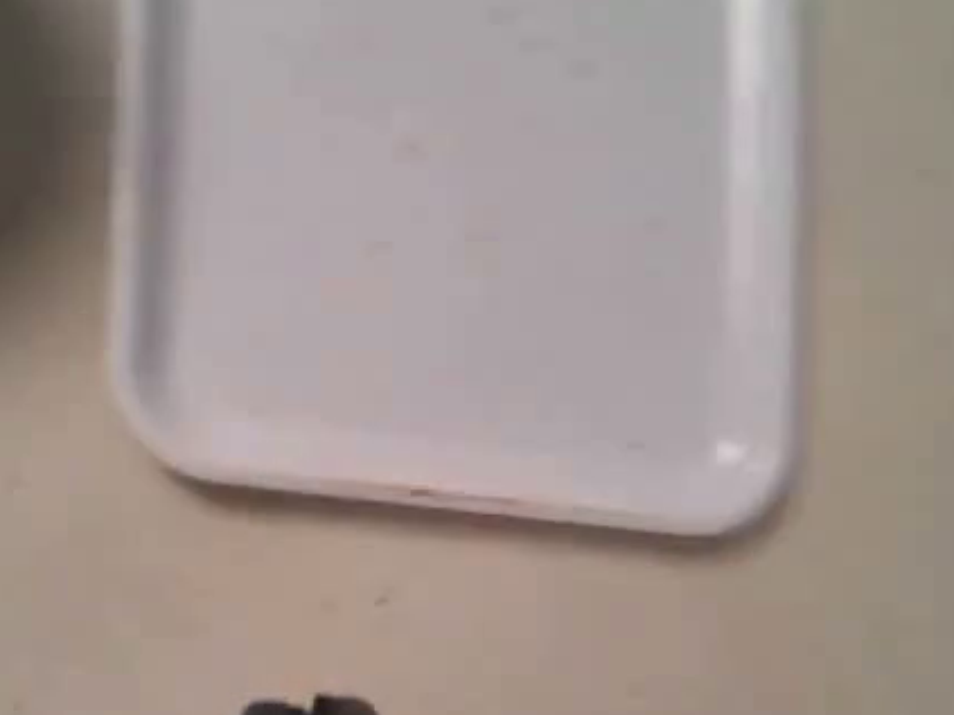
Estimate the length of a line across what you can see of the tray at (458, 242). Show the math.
True size ≈ 19.8 cm
Edge pixels: (121, 254), (793, 262)
Size in the image = sqrt((793 - 121)^2 + (262 - 254)^2) = 672 px
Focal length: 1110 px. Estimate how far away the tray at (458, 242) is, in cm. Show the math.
Distance = focal length * true size / size in the image = 1110 * 19.8 / 672 = 32.7 cm
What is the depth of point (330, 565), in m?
0.317
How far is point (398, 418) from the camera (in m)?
0.321
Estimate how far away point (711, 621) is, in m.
0.331
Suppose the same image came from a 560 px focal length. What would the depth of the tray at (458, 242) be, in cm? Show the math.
Distance = focal length * true size / size in the image = 560 * 19.8 / 672 = 16.5 cm
